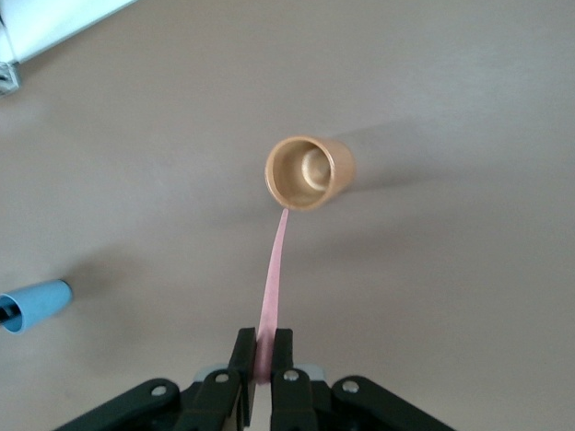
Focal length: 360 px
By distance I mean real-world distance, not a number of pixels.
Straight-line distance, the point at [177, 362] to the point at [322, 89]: 55.3 cm.
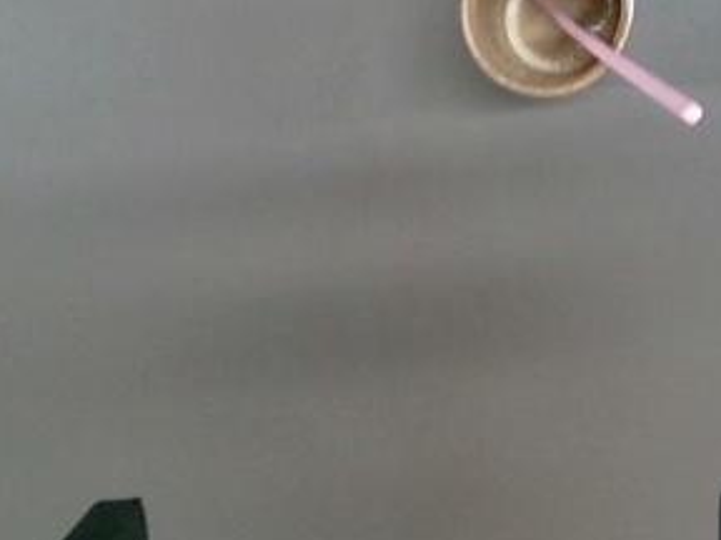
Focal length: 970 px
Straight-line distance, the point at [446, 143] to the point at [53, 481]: 35.8 cm.
